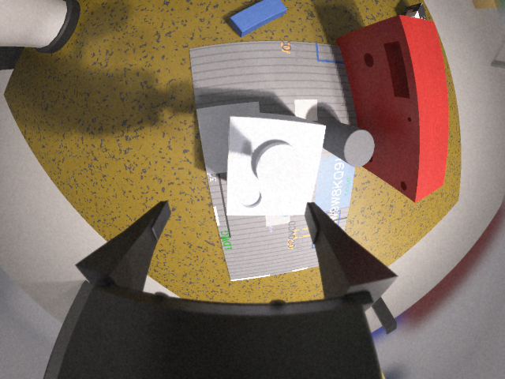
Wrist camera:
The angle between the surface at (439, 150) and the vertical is 90°.
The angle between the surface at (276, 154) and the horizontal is 0°.
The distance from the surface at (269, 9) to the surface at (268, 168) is 0.17 m.
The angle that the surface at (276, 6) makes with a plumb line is 90°.
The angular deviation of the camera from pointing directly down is 27°.
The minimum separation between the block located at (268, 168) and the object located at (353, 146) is 0.03 m.
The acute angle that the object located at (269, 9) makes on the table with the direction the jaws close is 35°.
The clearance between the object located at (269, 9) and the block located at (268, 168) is 0.09 m.
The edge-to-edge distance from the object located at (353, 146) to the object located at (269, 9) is 0.14 m.
